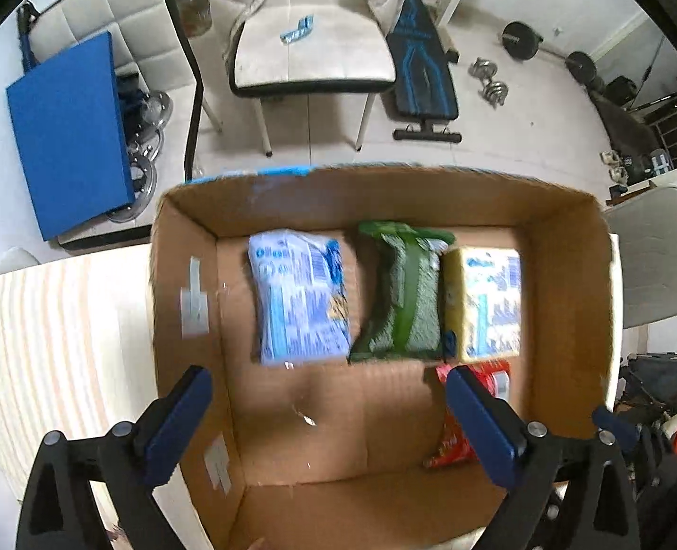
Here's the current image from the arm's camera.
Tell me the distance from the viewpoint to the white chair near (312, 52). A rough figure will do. 56 cm
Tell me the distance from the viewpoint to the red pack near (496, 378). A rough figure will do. 21 cm
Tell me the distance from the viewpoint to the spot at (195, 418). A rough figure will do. 8 cm
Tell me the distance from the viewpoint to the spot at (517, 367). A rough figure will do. 25 cm
